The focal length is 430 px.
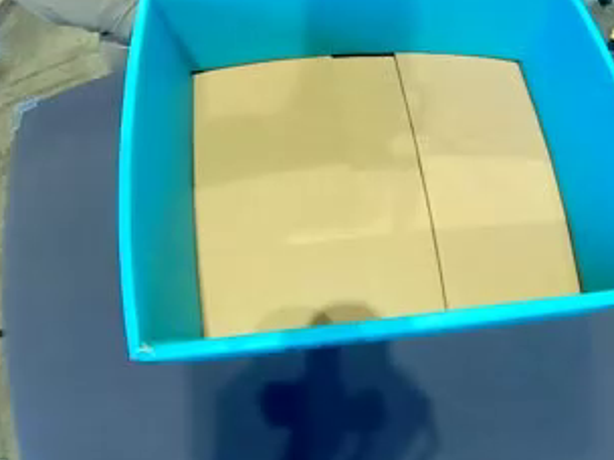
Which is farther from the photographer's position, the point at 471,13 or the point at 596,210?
the point at 471,13

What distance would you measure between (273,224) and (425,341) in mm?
167

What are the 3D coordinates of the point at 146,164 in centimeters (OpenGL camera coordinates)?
(-10.8, 4.9, -27.6)

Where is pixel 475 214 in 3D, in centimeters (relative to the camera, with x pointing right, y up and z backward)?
(15.4, 1.9, -37.6)

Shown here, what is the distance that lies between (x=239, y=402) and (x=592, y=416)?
0.34 metres

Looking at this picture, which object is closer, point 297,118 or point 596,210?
point 596,210

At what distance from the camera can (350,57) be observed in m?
0.42

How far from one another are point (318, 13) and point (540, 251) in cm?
30.4

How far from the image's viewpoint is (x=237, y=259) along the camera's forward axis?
1.220 ft

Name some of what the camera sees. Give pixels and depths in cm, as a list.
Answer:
- empty box (394, 321): 21.7 cm

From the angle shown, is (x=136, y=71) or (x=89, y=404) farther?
(x=89, y=404)

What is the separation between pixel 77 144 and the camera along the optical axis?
16.55 inches

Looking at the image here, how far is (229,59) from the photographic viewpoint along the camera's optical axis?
417mm

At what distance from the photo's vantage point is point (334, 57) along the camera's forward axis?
0.43m

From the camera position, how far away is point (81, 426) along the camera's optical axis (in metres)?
0.34

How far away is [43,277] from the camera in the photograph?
38.2 centimetres

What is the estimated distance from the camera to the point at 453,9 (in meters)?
0.36

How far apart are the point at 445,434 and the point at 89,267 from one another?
36.9 cm
